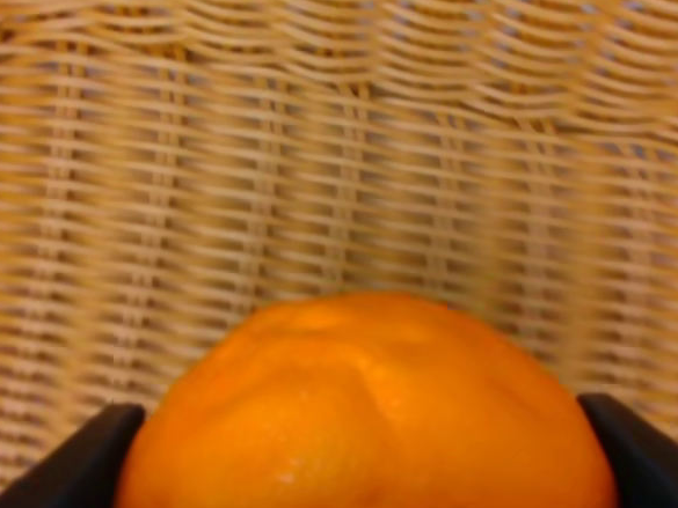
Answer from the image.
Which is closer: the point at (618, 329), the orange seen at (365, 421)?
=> the orange seen at (365, 421)
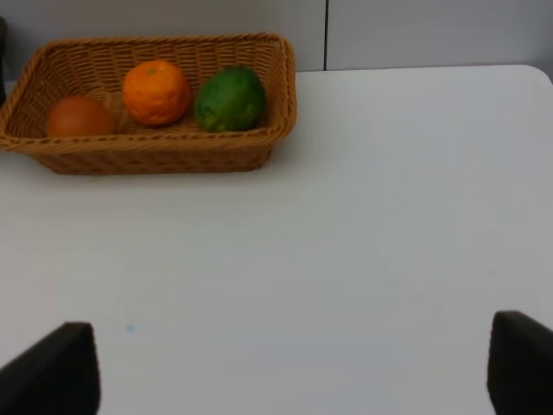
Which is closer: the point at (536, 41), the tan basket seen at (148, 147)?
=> the tan basket seen at (148, 147)
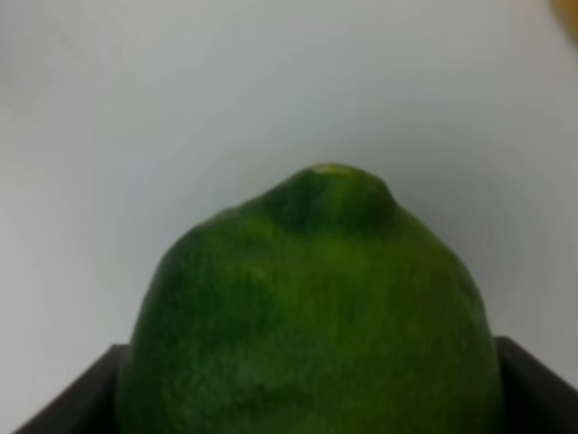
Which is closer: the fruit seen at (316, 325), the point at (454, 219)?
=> the fruit seen at (316, 325)
